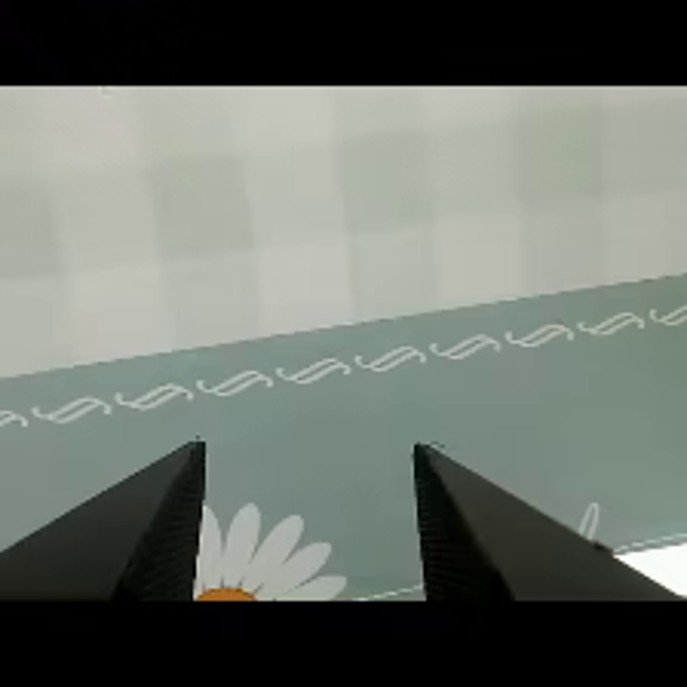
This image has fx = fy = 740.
The surface at (335, 133) — depth? Roughly is fine. Answer: 305 mm
What's the distance from my viewpoint to the surface at (394, 292)? Roughly is fine. Answer: 322 mm
Tell me the distance between the camera and the surface at (679, 427). Roughly is fine. Answer: 355 mm
